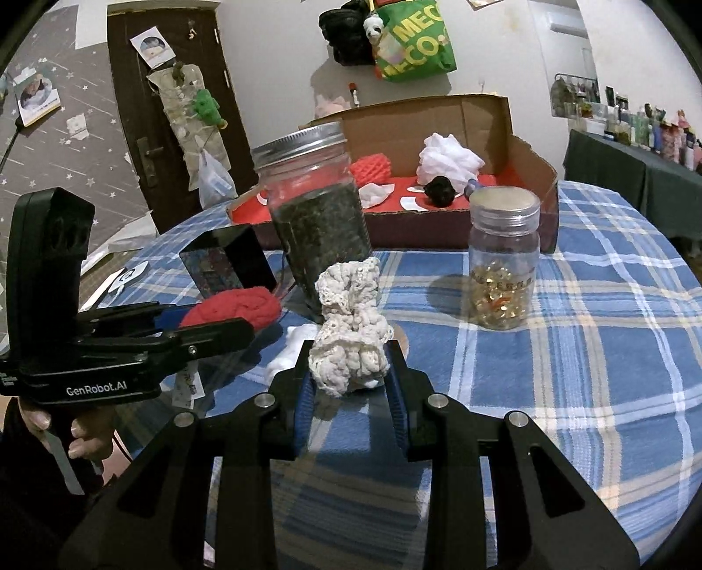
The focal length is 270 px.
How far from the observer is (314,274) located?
0.17m

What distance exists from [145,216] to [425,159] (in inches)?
47.95

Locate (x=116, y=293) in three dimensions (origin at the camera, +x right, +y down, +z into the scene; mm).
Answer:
(-396, 24, 337)

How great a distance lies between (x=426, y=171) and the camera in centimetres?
35.3

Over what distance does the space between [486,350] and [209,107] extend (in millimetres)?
1605

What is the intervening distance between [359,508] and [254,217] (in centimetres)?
35.0

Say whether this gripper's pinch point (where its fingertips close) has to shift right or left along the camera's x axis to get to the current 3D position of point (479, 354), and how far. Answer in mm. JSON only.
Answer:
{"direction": "right", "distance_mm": 74}

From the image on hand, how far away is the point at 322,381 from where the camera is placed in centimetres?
10.2

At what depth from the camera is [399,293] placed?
0.658ft

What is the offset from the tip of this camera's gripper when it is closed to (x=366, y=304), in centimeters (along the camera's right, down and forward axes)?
(0.7, -2.4, 0.1)

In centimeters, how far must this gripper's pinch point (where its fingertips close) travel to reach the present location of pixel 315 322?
7.1

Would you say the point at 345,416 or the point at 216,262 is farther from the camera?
the point at 216,262

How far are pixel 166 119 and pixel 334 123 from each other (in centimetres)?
146.6

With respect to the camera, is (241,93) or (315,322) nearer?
(315,322)

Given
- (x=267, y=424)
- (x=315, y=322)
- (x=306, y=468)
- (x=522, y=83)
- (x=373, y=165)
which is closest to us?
(x=267, y=424)

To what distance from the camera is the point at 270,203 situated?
0.493ft

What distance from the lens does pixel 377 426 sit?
4.68 inches

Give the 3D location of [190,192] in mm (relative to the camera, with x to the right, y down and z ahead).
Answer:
(-848, -467, 1220)

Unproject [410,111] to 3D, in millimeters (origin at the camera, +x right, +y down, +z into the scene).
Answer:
(104, -281, 381)

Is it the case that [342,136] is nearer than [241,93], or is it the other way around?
[342,136]

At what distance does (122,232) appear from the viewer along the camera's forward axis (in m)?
0.85

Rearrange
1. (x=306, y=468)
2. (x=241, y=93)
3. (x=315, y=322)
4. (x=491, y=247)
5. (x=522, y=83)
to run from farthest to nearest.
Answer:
(x=241, y=93) > (x=522, y=83) > (x=315, y=322) > (x=491, y=247) > (x=306, y=468)

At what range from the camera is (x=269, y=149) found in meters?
0.12

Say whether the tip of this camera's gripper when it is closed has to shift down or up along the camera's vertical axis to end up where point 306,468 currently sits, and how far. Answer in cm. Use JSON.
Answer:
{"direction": "down", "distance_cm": 5.4}

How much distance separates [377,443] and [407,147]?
44.6 cm

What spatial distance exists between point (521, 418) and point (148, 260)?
2.012ft

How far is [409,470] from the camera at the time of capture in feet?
0.31
